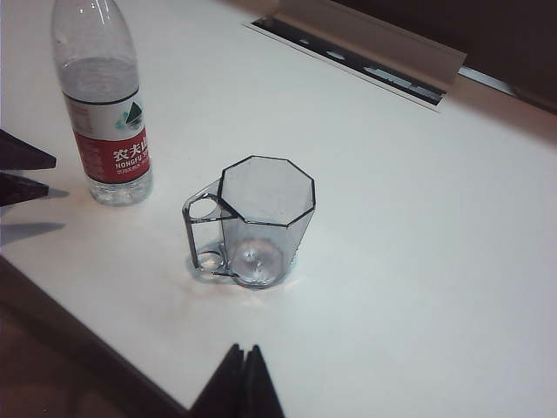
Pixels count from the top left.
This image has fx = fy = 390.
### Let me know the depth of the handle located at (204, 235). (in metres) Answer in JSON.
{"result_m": 0.404}

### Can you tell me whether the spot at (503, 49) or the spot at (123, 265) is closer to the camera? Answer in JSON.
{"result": "spot at (123, 265)"}

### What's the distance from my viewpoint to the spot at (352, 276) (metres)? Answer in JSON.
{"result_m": 0.397}

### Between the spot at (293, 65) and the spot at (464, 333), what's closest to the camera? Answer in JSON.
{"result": "spot at (464, 333)"}

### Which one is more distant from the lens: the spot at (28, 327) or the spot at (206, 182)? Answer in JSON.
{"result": "spot at (28, 327)"}

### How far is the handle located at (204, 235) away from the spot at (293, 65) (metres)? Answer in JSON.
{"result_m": 0.397}

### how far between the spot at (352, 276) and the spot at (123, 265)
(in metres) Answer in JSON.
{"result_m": 0.220}

